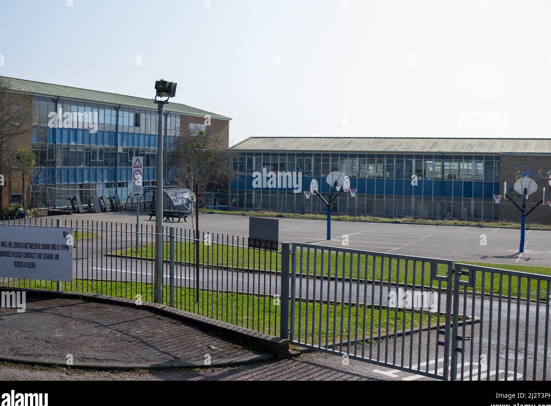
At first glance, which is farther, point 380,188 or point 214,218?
point 380,188

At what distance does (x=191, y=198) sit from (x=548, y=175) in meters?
32.7

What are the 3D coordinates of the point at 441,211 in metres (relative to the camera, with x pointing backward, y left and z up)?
(-52.84, -14.37, -0.78)

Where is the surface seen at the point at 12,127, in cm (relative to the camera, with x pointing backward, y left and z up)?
(-3888, 1675, 481)

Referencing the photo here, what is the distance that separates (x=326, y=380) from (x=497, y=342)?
2215mm

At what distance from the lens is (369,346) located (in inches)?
362

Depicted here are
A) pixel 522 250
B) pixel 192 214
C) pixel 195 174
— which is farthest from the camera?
pixel 195 174

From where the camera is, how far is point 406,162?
54277 mm

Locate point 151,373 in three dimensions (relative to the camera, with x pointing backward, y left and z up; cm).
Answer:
(-805, 164, -224)

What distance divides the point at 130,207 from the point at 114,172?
3996mm

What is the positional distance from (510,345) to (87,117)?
45.1 metres

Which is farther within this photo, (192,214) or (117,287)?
(192,214)

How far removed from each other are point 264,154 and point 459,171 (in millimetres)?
18409

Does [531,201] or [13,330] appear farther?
[531,201]

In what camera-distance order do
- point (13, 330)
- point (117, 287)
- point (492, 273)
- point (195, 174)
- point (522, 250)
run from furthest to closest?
1. point (195, 174)
2. point (522, 250)
3. point (117, 287)
4. point (13, 330)
5. point (492, 273)

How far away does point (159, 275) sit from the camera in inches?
463

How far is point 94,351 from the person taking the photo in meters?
8.81

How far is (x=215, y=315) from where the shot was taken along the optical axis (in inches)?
447

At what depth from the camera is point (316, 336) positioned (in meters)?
9.86

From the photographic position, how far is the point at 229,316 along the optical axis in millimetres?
11232

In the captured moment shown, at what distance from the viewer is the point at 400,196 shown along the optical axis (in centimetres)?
5410

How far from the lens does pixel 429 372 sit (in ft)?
24.7

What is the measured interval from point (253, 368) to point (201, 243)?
16008 mm
